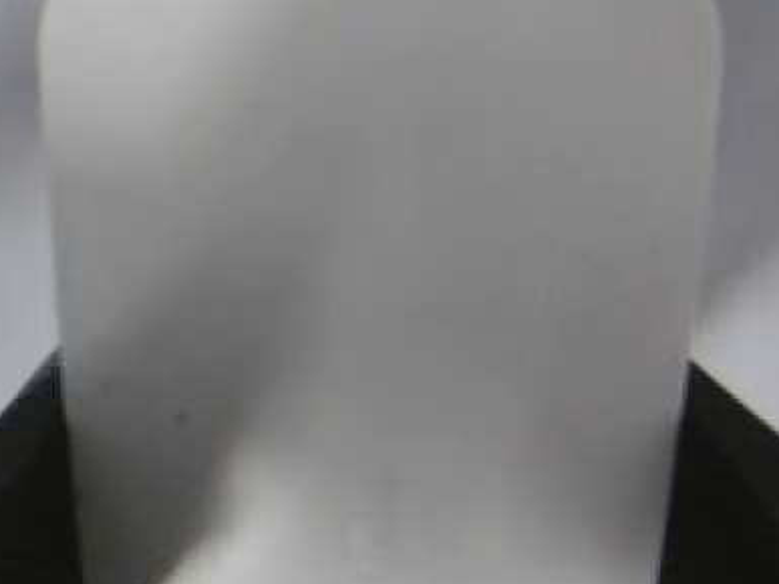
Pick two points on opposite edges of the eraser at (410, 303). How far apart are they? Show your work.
Real size ≈ 6.1 cm
Edge pixels: (57, 303), (695, 303)
Size in pixels = 695 − 57 = 638 px
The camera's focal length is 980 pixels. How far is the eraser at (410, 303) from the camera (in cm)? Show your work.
Distance = focal length × real size / size in pixels = 980 × 6.1 / 638 = 9.4 cm
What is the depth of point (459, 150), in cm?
9.0
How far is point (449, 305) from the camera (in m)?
0.09
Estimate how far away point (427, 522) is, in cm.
9.9
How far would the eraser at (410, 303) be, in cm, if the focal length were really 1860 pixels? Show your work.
Distance = focal length × real size / size in pixels = 1860 × 6.1 / 638 = 17.8 cm
